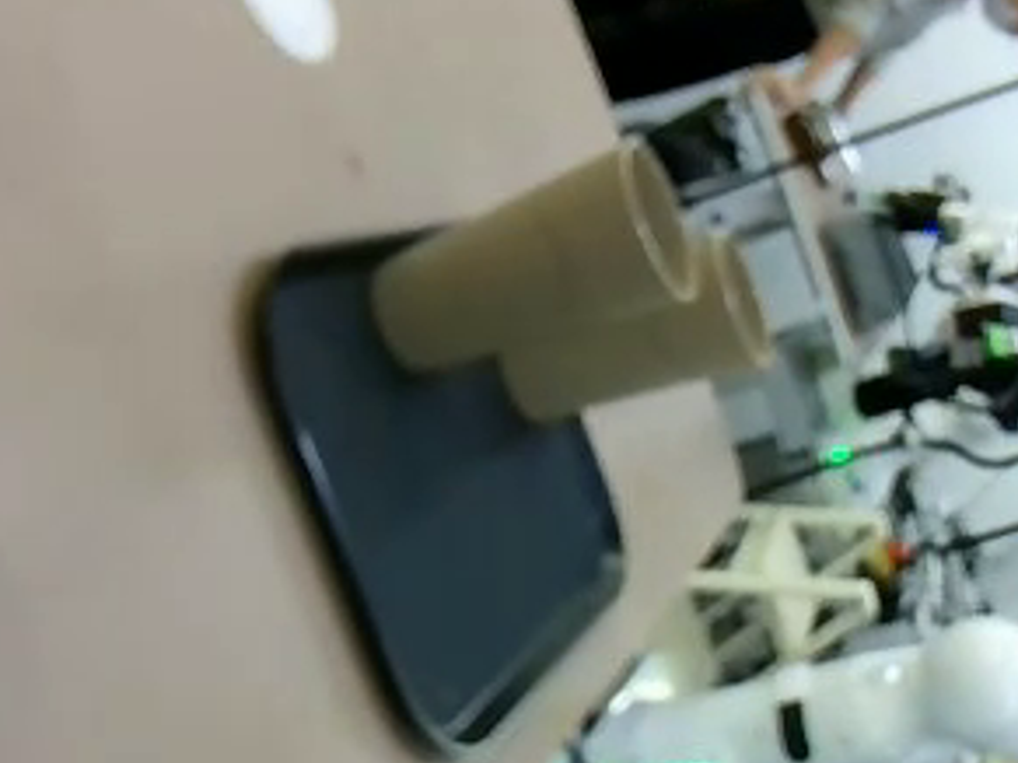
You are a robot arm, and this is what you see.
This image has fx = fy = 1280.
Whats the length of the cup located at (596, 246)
172 mm
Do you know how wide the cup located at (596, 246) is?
70 mm
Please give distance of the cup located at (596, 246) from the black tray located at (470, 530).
179 mm
